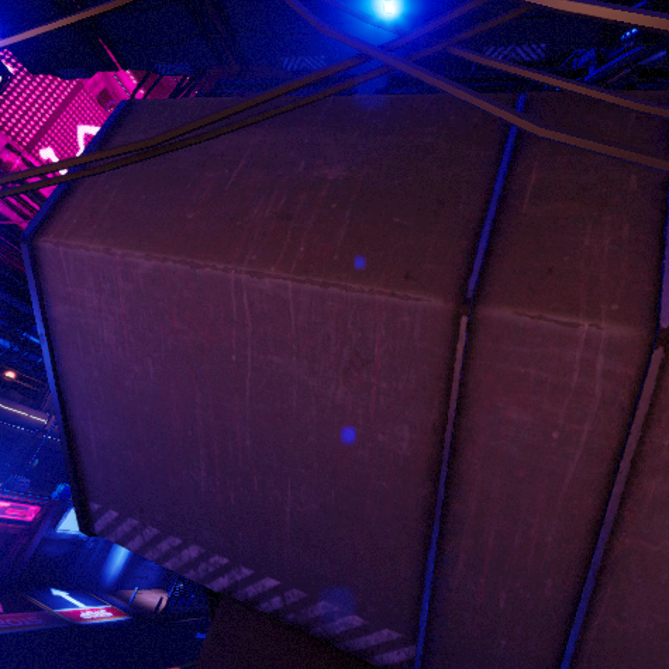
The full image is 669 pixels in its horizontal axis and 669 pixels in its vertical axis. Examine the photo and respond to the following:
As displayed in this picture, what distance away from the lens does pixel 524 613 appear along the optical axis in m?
4.46

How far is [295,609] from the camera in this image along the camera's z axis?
19.7 ft

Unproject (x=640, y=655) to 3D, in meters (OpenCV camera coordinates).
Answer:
(2.84, 2.98, 4.04)

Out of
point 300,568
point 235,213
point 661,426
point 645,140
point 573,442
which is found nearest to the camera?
point 661,426

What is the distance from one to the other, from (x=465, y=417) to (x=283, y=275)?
7.37 ft

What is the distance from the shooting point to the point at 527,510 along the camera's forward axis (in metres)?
4.12

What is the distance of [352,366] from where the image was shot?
14.8 feet

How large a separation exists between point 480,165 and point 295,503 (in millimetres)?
4316

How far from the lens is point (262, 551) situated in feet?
19.5

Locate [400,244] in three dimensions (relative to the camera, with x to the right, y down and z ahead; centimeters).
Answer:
(64, -87, 433)

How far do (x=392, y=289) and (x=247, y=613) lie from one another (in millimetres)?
5206

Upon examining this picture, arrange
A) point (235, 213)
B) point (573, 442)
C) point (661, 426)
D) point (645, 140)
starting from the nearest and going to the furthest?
point (661, 426) < point (573, 442) < point (645, 140) < point (235, 213)

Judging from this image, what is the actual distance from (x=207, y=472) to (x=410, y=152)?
465 centimetres

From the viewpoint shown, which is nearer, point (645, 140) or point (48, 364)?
point (645, 140)

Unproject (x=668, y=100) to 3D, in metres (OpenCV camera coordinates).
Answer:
(3.21, -2.24, 4.19)

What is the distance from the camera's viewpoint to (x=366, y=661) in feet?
18.7

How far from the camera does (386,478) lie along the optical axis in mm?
4718

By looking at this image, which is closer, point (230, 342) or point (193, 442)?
point (230, 342)

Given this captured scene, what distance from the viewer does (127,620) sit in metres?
27.3

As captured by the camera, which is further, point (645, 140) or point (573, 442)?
point (645, 140)

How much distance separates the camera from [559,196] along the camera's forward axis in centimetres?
405

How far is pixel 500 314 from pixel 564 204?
1.26 meters

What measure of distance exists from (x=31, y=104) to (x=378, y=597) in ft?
107
